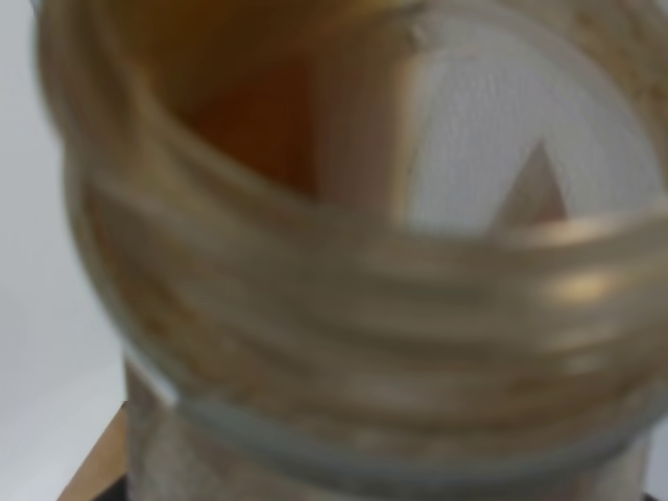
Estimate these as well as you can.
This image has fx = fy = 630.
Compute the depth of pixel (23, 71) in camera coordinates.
~23.2 centimeters.
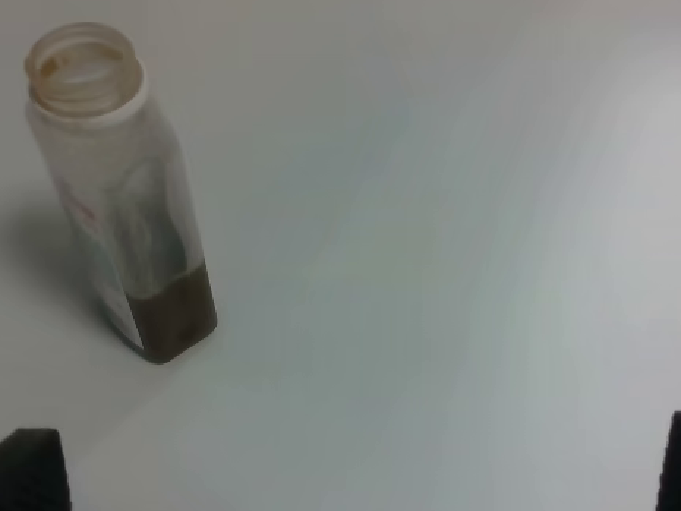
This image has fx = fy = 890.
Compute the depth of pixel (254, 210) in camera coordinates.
~47.2 centimeters.
